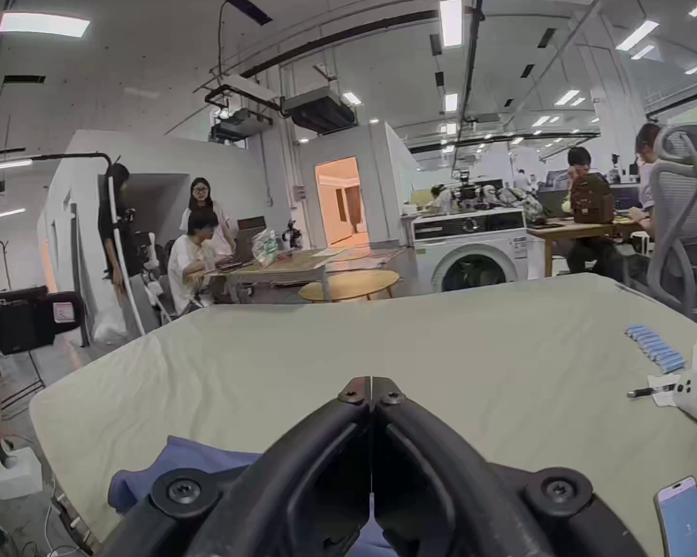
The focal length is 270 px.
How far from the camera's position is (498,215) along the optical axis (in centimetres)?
116.8

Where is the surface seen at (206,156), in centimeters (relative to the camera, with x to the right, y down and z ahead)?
(-296.4, -243.6, 473.6)

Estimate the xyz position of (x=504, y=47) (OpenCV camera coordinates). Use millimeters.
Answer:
(3908, -5924, 4426)

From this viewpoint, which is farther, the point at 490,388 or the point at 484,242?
the point at 484,242

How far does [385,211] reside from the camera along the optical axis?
6116mm

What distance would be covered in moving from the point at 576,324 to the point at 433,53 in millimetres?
7910

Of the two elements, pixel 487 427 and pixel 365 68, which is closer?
pixel 487 427

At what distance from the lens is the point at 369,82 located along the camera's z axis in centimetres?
639.0

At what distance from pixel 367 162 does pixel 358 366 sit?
6055 millimetres

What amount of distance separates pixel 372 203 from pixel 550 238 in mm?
5361

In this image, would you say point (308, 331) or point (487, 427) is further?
point (308, 331)

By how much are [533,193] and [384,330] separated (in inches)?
52.10

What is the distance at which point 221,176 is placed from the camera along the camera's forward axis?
16.678 feet

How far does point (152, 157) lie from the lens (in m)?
3.648

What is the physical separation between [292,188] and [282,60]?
3140mm

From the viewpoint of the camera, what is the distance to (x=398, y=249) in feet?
19.098

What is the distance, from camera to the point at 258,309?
127.9 centimetres

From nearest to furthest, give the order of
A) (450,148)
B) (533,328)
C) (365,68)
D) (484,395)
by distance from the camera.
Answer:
1. (484,395)
2. (533,328)
3. (365,68)
4. (450,148)

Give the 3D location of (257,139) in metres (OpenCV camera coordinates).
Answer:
(-2.304, -3.366, 5.871)

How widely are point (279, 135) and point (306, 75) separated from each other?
1.987m

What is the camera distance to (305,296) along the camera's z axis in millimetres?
1877

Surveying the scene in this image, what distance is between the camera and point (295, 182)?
6207 mm

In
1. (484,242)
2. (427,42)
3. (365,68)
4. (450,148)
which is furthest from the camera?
(450,148)
